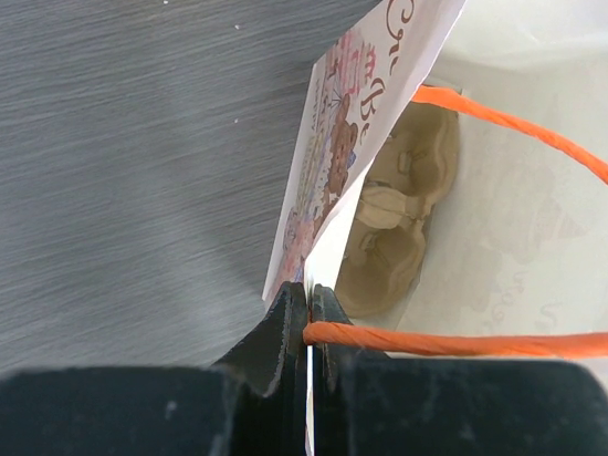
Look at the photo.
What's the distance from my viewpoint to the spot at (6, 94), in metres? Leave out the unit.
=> 0.331
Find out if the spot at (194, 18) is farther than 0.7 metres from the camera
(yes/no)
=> No
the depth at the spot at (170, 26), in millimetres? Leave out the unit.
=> 341
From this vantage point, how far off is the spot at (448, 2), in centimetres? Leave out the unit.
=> 12.1
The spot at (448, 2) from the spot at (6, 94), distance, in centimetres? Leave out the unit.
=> 33.9
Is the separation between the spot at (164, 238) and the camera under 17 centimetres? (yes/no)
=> No
